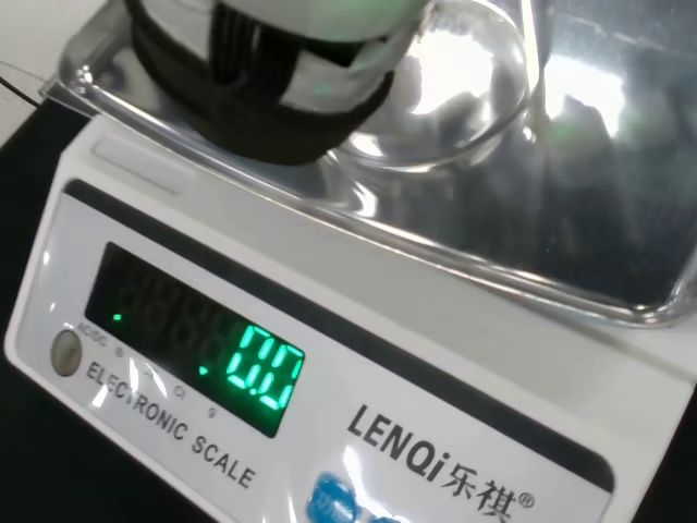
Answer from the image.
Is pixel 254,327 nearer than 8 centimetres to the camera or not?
no
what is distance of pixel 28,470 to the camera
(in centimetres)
roughly 21.2 centimetres
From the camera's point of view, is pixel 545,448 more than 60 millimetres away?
yes
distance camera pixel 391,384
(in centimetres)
roughly 16.2 centimetres
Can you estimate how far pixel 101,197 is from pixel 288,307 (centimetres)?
roughly 7.1 centimetres
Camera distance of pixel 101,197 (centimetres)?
roughly 20.0 centimetres
